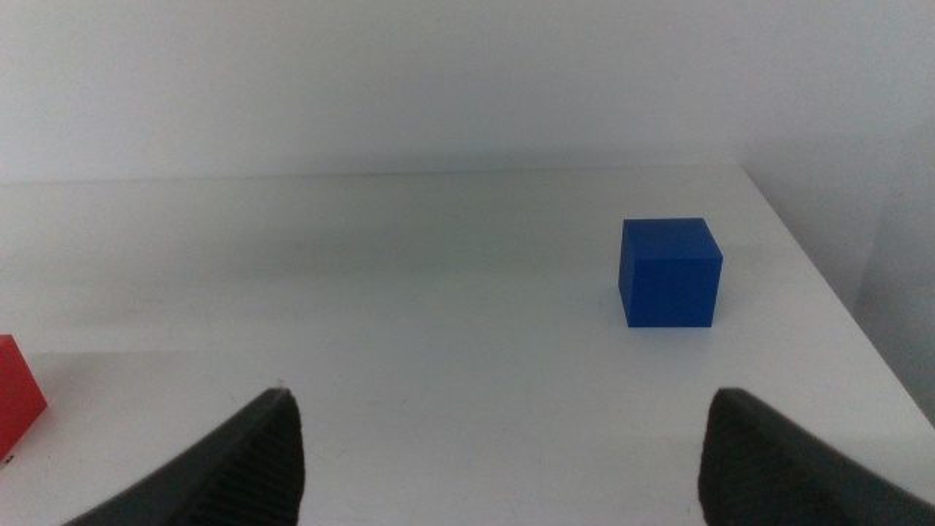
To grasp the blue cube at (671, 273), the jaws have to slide right.
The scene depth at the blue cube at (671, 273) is 0.391 m.
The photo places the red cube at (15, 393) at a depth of 0.347 m.
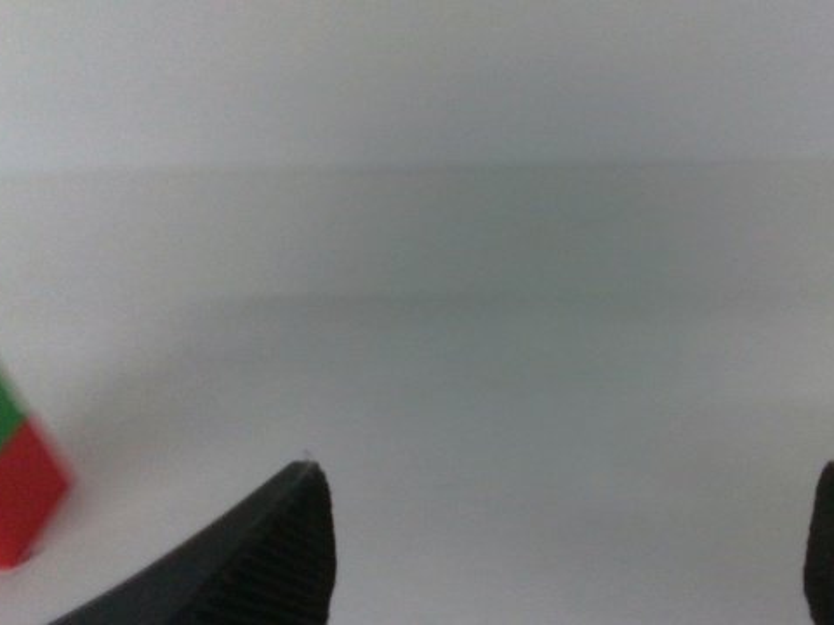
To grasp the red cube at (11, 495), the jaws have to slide left.
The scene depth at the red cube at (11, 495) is 0.353 m.
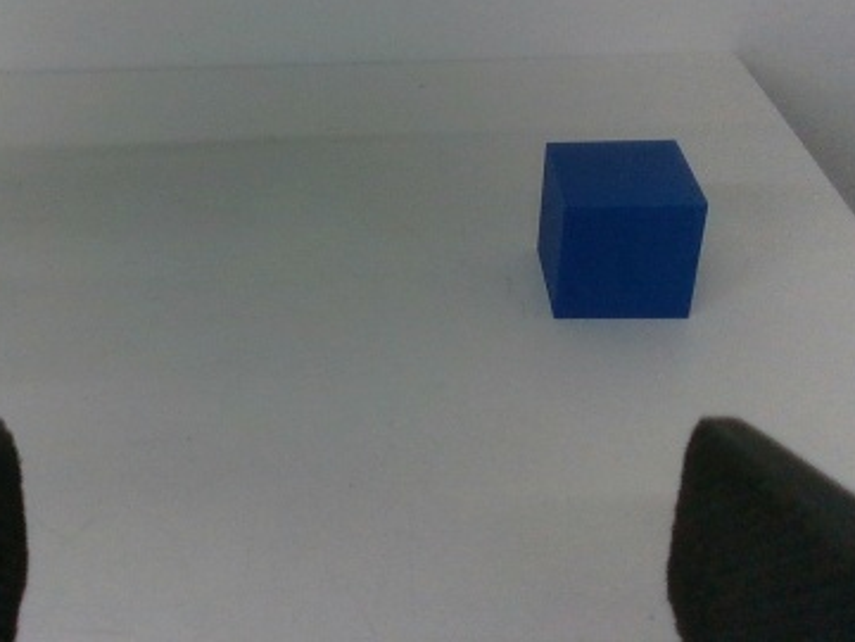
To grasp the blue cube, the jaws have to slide right.
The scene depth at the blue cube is 0.392 m.
